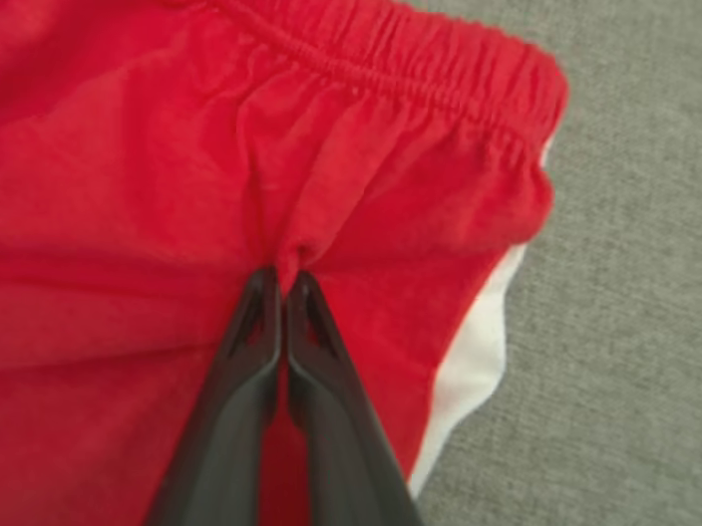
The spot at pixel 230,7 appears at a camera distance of 94 millimetres.
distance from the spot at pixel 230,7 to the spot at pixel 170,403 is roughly 79 millimetres
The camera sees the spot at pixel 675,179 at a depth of 118 millimetres.
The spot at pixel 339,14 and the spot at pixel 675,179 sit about 82 millimetres from each other.
